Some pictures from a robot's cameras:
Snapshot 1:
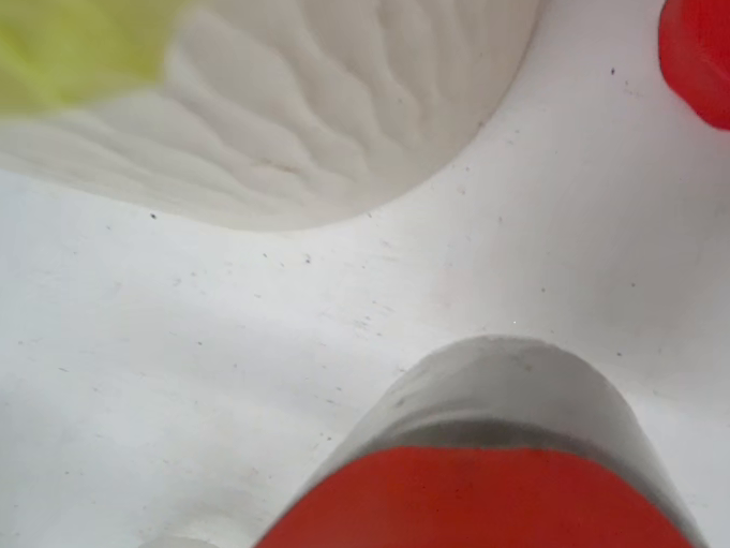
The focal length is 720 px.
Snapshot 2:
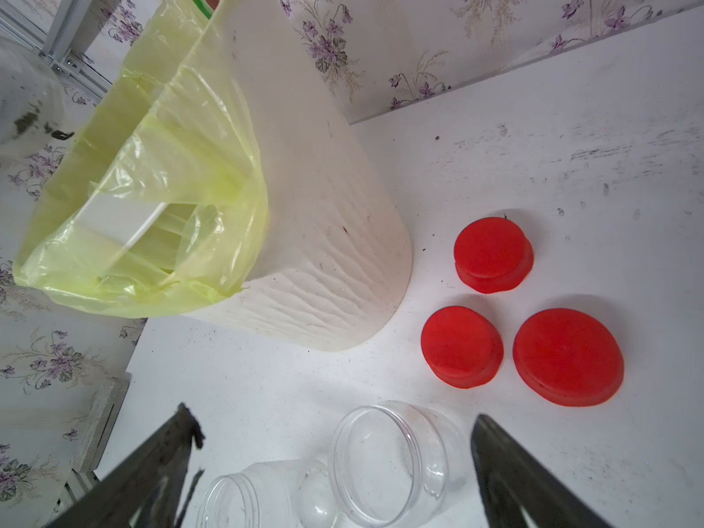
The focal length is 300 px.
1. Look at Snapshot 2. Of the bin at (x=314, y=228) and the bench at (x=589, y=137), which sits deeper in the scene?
the bench
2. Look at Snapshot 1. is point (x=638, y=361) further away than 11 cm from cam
yep
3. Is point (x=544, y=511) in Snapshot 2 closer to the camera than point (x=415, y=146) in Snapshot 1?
yep
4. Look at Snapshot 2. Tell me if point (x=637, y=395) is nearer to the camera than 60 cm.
yep
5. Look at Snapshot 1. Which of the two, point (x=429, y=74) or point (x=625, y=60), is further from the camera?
point (x=625, y=60)
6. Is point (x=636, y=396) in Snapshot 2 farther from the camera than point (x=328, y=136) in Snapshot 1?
yep
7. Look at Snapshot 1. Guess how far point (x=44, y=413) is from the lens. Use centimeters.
31.7 cm
